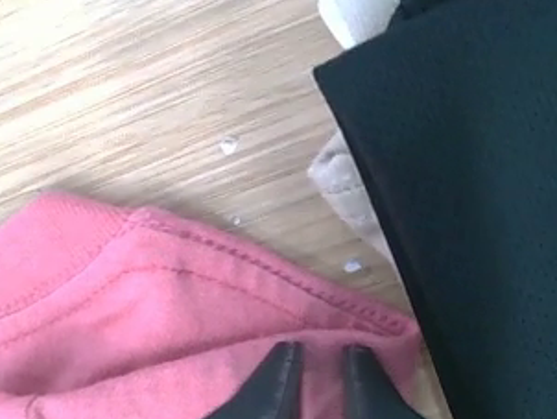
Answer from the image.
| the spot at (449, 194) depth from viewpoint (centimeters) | 10.4 |
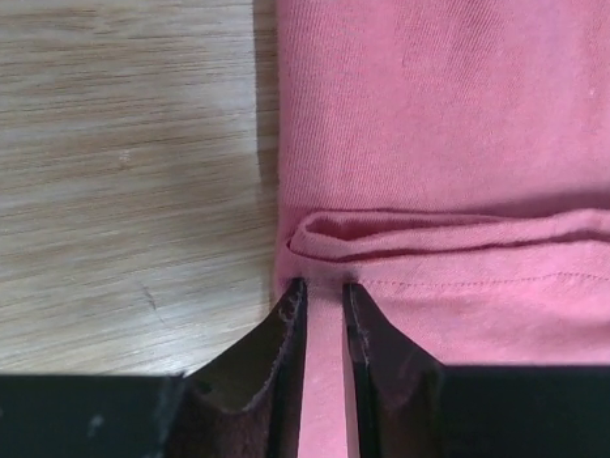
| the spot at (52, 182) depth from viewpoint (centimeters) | 11.4 |
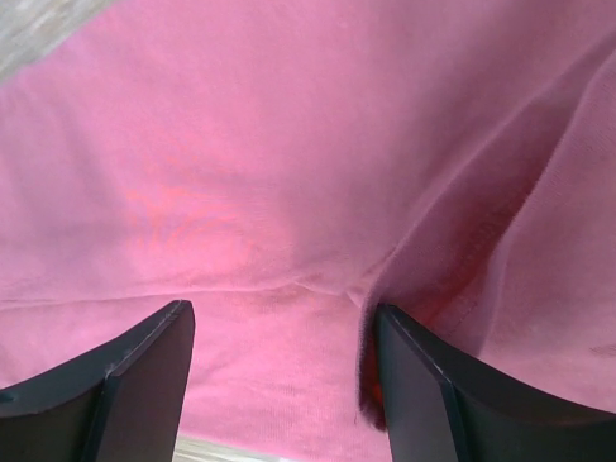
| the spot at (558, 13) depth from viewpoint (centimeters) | 13.1 |
